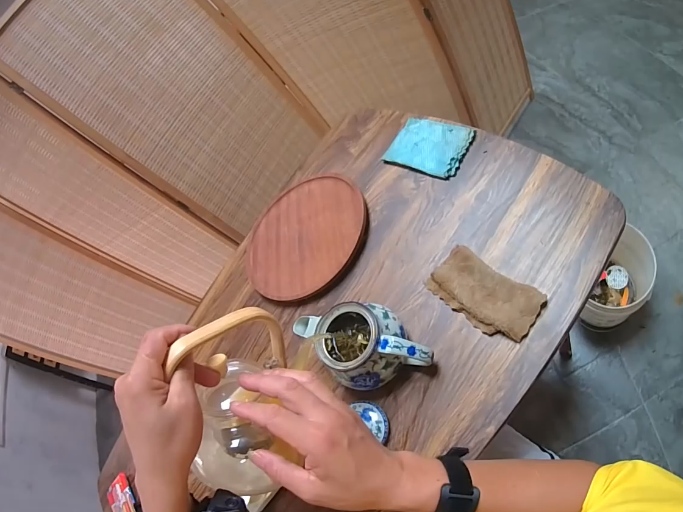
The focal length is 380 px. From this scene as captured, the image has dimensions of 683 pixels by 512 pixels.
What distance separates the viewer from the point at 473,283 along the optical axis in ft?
1.514

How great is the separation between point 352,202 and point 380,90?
2.265 ft

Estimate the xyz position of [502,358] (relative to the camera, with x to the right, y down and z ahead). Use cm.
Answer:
(19.5, 12.2, 41.2)

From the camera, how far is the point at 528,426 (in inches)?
37.31

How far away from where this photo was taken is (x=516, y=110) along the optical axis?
1.388 meters

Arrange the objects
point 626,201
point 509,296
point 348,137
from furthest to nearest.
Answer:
point 626,201
point 348,137
point 509,296

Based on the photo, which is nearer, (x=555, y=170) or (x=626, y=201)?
(x=555, y=170)

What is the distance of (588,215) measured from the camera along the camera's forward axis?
0.423m

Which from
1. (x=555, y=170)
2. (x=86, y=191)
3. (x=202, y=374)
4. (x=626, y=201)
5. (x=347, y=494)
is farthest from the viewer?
(x=626, y=201)

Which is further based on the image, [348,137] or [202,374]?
[348,137]

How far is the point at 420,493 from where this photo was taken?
0.251 metres

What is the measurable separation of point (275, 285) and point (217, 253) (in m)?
0.659

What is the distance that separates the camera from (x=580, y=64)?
4.600 feet

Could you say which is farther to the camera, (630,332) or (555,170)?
(630,332)

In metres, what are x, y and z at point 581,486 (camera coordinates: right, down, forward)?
(0.223, 0.211, 0.247)

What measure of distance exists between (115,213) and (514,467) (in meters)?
1.171

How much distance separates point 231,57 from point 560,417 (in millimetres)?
1441

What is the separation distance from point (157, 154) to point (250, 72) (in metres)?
0.375

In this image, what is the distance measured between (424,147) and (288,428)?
1.635 feet

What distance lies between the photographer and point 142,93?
815mm

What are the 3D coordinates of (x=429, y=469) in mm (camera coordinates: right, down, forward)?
(72, 177, 269)

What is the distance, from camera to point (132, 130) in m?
0.840

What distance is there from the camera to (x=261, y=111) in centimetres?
109.8
